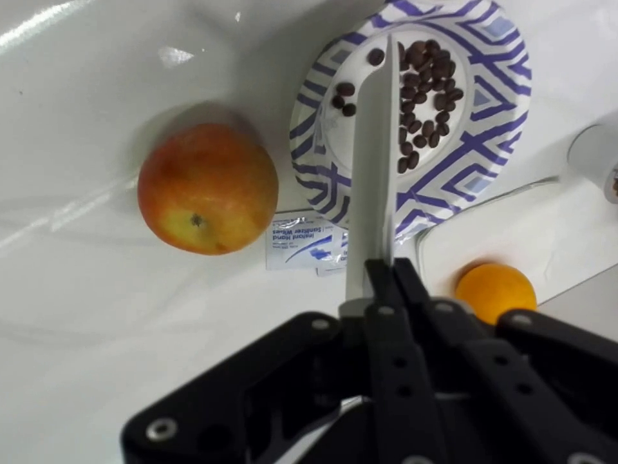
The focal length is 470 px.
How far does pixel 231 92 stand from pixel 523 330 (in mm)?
219

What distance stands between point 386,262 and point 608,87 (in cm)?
29.3

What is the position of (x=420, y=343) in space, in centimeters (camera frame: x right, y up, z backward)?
(3.0, -2.9, -12.5)

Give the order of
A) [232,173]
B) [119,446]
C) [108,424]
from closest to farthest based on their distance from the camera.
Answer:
[119,446]
[232,173]
[108,424]

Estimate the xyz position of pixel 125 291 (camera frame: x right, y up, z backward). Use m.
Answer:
(-0.134, -0.043, -0.343)

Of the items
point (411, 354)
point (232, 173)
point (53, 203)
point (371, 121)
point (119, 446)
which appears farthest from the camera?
point (53, 203)

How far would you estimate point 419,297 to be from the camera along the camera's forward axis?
5.47 inches

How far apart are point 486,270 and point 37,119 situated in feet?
1.146

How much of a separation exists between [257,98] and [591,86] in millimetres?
245

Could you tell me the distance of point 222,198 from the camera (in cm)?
25.1

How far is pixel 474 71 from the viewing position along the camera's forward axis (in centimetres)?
30.8

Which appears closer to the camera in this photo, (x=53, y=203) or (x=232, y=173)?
(x=232, y=173)

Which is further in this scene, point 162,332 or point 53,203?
point 162,332

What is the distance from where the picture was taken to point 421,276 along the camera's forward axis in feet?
1.361

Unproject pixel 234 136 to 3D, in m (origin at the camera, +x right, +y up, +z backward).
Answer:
(-0.042, 0.053, -0.262)

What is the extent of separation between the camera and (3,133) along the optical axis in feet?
0.854

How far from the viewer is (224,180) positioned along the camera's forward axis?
249 millimetres

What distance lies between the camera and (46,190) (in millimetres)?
285

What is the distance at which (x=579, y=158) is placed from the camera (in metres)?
0.372

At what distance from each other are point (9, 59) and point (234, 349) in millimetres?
269

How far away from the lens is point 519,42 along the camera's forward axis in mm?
276

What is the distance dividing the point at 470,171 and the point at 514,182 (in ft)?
0.236

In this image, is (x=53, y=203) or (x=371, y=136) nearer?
(x=371, y=136)
